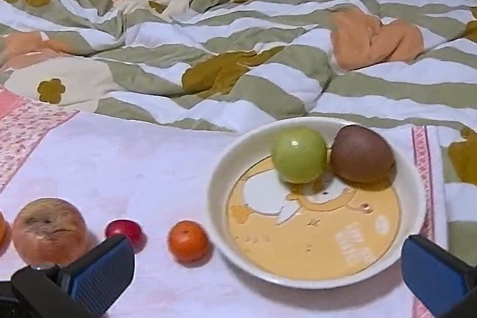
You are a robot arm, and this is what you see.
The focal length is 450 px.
**Before I do anything, I need to know how wide the green apple at x=299, y=154 is. Answer in a sentence.**
Edge to edge, the green apple at x=299, y=154 spans 0.053 m.

**From the camera's point of view, which is nearer: the brownish apple at x=49, y=232 or the brown kiwi? Answer in a sentence.**
Looking at the brownish apple at x=49, y=232 and the brown kiwi, the camera sits closer to the brownish apple.

**Check which of the cream plate and the pink-and-white cloth is farther from the camera. Answer in a sentence.**
Of the cream plate and the pink-and-white cloth, the one with the larger depth is the pink-and-white cloth.

**Estimate the distance that separates the green apple at x=299, y=154 and the brown kiwi at x=363, y=154. Answer in a sentence.**
The distance separating the green apple at x=299, y=154 and the brown kiwi is roughly 0.060 m.

